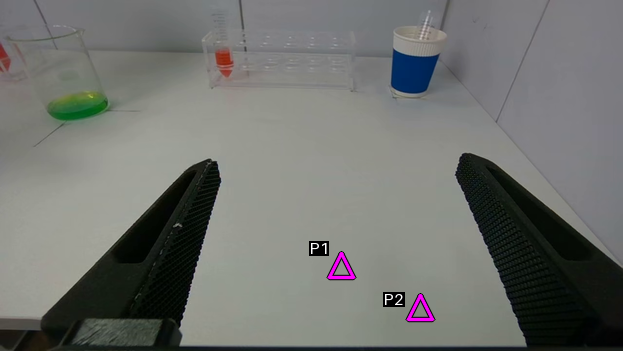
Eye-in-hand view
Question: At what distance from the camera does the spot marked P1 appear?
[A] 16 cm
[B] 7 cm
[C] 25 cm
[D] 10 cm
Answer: C

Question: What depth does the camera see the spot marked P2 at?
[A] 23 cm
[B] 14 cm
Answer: A

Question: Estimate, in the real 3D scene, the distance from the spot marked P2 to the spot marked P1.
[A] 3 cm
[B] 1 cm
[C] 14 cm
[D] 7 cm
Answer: D

